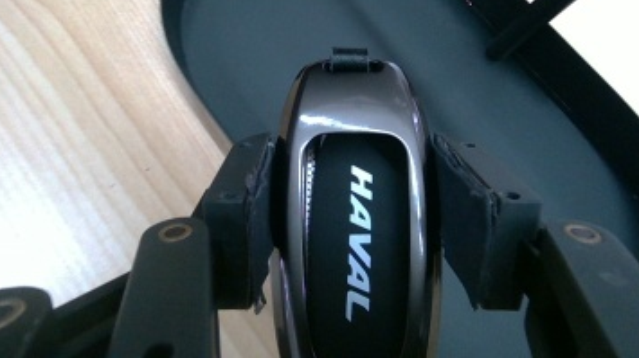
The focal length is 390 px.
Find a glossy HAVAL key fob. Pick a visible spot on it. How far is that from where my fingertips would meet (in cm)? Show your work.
Where the fingertips would meet: at (350, 171), depth: about 11.2 cm
Glossy HAVAL key fob: at (355, 259), depth: about 8.6 cm
Ahead = object depth - fingertip depth = 8.6 - 11.2 = -2.6 cm
Right of the fingertips: about -0.1 cm
Down from the fingertips: about 1.8 cm
Distance = sqrt(ahead^2 + right^2 + down^2) = sqrt((-2.6)^2 + (-0.1)^2 + 1.8^2) = 3.2 cm
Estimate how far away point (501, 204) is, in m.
0.069
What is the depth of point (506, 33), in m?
0.201
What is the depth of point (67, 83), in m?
0.202
